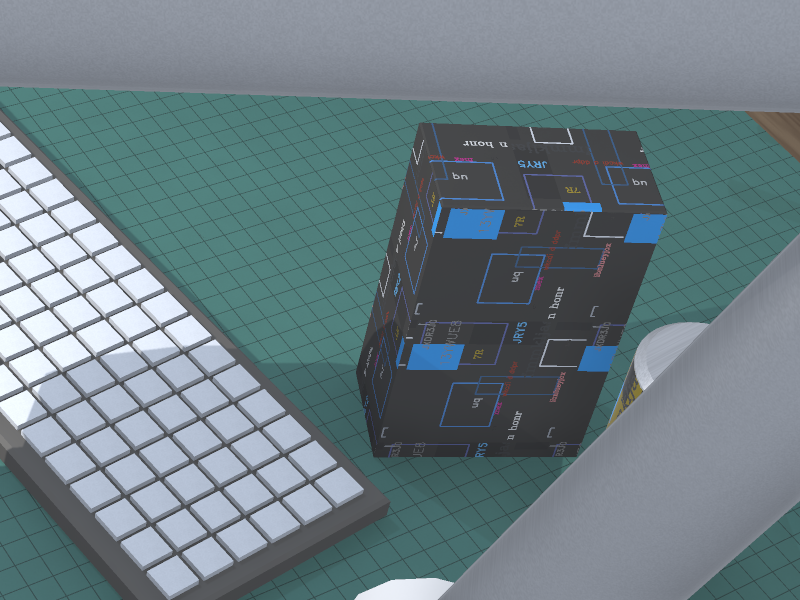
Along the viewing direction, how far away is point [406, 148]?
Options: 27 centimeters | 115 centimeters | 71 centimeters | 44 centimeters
115 centimeters

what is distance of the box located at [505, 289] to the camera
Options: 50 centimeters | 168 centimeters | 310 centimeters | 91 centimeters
91 centimeters

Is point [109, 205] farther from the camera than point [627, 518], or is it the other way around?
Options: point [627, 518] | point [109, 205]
point [109, 205]

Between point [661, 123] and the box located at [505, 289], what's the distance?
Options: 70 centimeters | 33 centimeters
33 centimeters

